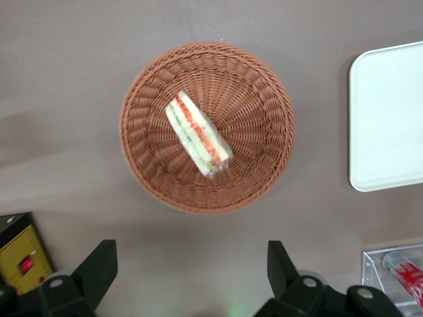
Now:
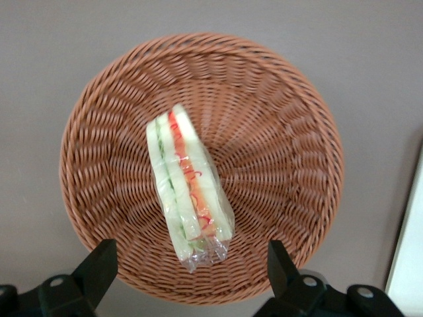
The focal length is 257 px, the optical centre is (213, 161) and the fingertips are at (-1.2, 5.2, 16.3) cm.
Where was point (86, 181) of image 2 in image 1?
[138, 152]
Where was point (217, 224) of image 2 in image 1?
[219, 151]
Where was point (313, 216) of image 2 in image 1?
[282, 139]
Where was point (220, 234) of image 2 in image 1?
[222, 156]
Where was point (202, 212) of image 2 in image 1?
[209, 148]
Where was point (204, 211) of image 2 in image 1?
[210, 147]
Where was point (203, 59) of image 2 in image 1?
[188, 59]
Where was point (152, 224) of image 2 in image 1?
[184, 171]
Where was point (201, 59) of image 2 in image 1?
[187, 60]
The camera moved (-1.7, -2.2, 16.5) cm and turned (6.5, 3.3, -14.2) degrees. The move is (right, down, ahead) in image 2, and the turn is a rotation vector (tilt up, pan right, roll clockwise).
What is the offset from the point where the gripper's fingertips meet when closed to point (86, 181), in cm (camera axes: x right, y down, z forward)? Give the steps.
Same point in image 1: (138, 152)
Lens distortion: small
Corrected for the turn = (138, 152) rotated by (-6.5, -3.3, 14.2) degrees = (123, 161)
Disparity in x = 123 - 86 = 37 px
Pixels from centre = 123 - 213 = -90 px
Depth = (focal length * move right - pixels from centre * move ahead) / disparity = (257 * (-1.7) - (-90) * 16.5) / 37 = (-436.9 - (-1485)) / 37 = 1048.1 / 37 = 28.3 cm
Right of the camera = (x - centre x) * depth / focal length = (86 - 213) * 28.3 / 257 = -14.0 cm
Down from the camera = (y - centre y) * depth / focal length = (181 - 161) * 28.3 / 257 = 2.2 cm
Offset = (right, down, depth) - fingertips = (-14.0, 2.2, 28.3) - (-1.2, 5.2, 16.3) = (-12.8, -3.0, 12.0) cm
Is that point where the fingertips would close? no
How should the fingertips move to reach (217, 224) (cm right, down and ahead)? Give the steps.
Same point in image 1: (219, 151)
Lens distortion: small
Corrected for the turn = (219, 151) rotated by (-6.5, -3.3, 14.2) degrees = (203, 180)
Disparity in y = 180 - 224 = -44 px
Pixels from centre = 180 - 161 = 19 px
Depth = (focal length * move down - pixels from centre * move ahead) / disparity = (257 * (-2.2) - 19 * 16.5) / (-44) = (-565.4 - 313.5) / (-44) = -878.9 / (-44) = 20.0 cm
Right of the camera = (x - centre x) * depth / focal length = (217 - 213) * 20.0 / 257 = 0.3 cm
Down from the camera = (y - centre y) * depth / focal length = (224 - 161) * 20.0 / 257 = 4.9 cm
Offset = (right, down, depth) - fingertips = (0.3, 4.9, 20.0) - (-1.2, 5.2, 16.3) = (1.5, -0.3, 3.7) cm
Is that point where the fingertips would close? no
